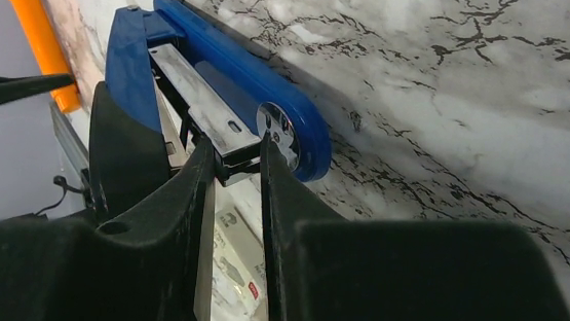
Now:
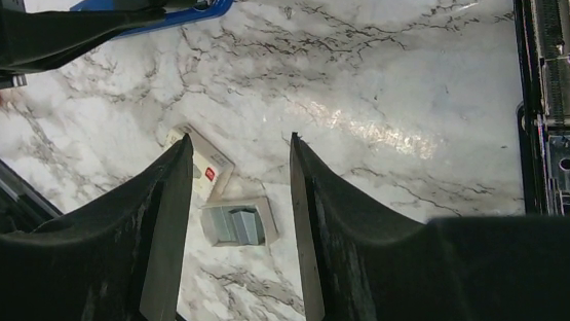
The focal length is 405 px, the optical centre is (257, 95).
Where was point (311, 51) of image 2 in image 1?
[390, 192]
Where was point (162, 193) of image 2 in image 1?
on the gripper
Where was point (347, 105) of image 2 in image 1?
hidden
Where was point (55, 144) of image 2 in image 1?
hidden
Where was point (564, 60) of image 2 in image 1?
out of view
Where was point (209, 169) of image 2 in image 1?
[251, 284]
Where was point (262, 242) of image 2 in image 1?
out of view
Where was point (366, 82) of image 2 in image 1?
hidden
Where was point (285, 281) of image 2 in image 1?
out of view
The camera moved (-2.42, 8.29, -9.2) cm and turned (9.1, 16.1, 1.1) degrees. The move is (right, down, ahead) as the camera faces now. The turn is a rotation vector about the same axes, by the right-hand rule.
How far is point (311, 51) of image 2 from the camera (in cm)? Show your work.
Match in image 1: (390, 192)
Lens distortion: small
Without the rotation = (390, 192) rotated by (-9.1, -16.1, -1.1) degrees = (277, 255)
Shift in y = 255 - 51 = 204 px
Pixels from centre = 255 - 95 = 160 px
Depth = (focal length * move down - pixels from centre * move ahead) / shift = (405 * 8.29 - 160 * (-9.2)) / 204 = (3357.45 - (-1472)) / 204 = 4829.45 / 204 = 23.7 cm
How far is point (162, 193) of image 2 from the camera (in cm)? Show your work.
Match in image 1: it moves with the camera, so can't triangulate
Depth by eye ≈ 10.0 cm
